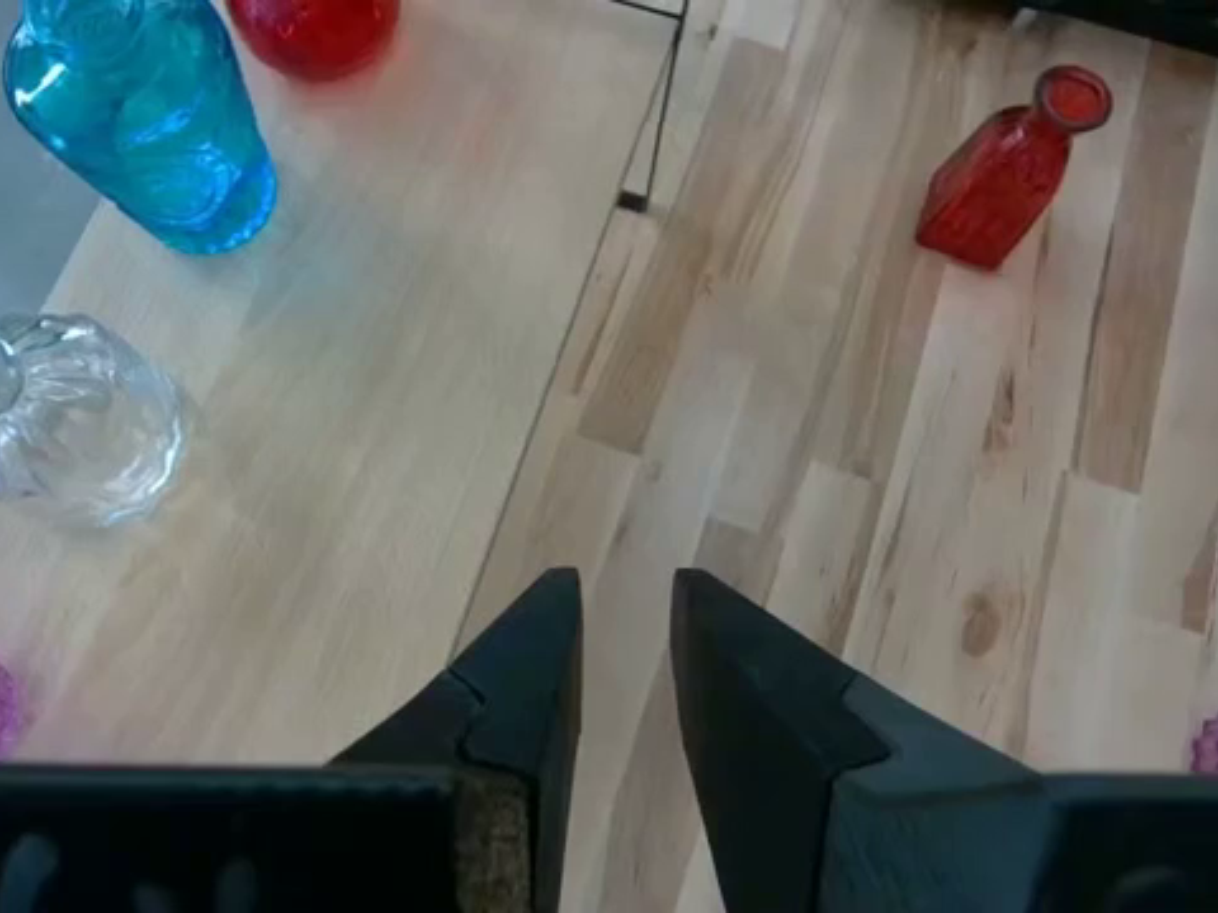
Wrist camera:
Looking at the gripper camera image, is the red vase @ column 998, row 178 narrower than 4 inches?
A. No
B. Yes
B

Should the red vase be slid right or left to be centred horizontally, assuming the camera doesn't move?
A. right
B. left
B

